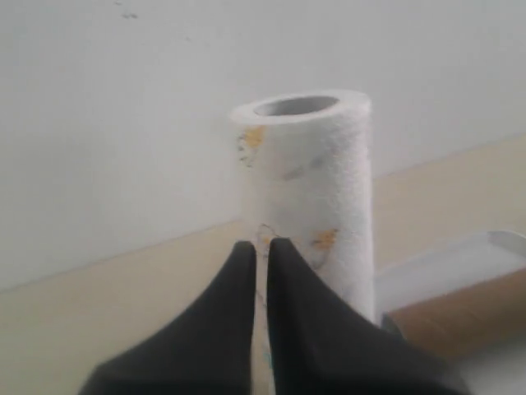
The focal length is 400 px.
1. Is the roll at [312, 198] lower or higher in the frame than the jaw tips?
higher
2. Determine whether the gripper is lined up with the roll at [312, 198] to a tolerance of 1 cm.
no
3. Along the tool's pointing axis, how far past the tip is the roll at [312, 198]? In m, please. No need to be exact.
0.10 m
